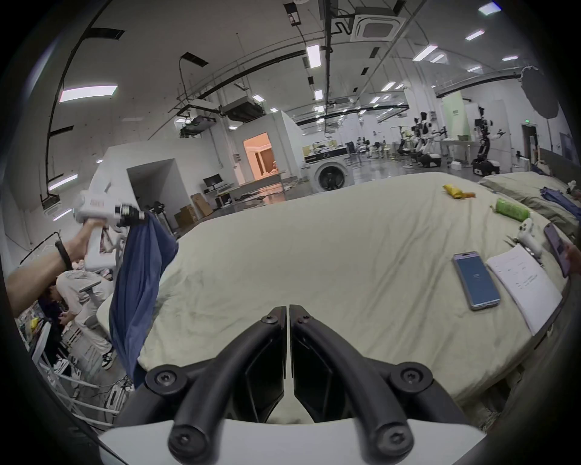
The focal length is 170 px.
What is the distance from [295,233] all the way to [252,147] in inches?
299.26

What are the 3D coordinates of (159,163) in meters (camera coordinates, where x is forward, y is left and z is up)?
(4.190, 4.235, 2.246)

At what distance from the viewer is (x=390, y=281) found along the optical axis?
30.0 centimetres

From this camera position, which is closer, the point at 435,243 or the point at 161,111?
the point at 435,243

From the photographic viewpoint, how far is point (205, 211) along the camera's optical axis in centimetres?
551.2

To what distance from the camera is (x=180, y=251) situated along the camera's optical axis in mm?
845

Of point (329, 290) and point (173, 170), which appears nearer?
point (329, 290)

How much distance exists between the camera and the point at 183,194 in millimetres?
5062

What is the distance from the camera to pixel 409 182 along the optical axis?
810mm

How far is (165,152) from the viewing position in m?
4.231

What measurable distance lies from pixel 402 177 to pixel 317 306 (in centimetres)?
106.3

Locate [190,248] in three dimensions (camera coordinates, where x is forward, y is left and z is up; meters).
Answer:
(0.844, 0.550, -0.084)

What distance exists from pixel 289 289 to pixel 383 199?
58.4 cm

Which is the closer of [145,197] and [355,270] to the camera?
[355,270]

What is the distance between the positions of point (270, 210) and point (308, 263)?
685 mm

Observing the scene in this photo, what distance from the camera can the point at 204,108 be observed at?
157.01 inches

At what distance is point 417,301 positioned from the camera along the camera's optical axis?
0.233 m

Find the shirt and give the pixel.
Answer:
[138,277]
